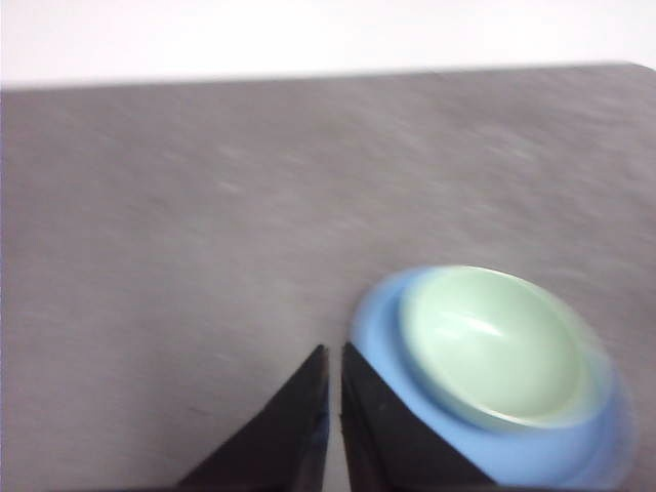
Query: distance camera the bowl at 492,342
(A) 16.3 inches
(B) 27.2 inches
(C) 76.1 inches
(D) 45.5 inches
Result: (A)
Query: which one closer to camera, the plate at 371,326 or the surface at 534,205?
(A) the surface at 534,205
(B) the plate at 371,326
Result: (B)
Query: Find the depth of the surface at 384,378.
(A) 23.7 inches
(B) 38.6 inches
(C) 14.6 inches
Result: (C)
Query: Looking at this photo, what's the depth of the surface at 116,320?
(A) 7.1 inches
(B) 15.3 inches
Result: (B)
